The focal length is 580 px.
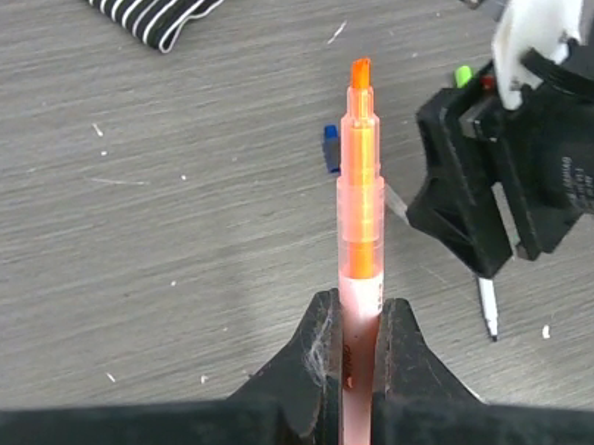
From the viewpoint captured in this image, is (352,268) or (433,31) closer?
(352,268)

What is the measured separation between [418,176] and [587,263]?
0.141 m

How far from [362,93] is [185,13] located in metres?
0.338

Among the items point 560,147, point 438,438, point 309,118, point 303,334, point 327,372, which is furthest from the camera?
point 309,118

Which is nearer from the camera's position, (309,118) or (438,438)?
(438,438)

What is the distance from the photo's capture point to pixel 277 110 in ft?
1.379

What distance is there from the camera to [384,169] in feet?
1.358

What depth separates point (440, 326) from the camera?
0.388 meters

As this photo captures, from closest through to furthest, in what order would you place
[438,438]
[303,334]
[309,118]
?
[438,438]
[303,334]
[309,118]

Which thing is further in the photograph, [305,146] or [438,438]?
[305,146]

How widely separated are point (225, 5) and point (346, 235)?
1.195 ft

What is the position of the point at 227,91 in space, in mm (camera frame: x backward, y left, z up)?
(-422, 49, 93)

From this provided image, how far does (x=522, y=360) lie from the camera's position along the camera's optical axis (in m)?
0.385

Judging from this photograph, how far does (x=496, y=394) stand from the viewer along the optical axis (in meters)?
0.376

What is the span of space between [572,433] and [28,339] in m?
0.395

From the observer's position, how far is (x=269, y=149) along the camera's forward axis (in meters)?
0.413

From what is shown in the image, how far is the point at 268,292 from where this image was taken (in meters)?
0.389

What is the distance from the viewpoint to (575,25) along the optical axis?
0.798ft

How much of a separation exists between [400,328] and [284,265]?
281mm

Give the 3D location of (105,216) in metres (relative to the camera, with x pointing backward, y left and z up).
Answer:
(-0.397, 0.126, 0.004)

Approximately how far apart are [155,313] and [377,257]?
28.8cm

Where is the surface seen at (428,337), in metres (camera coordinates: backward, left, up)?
(-0.386, -0.090, -0.079)

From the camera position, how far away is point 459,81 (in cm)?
42.3
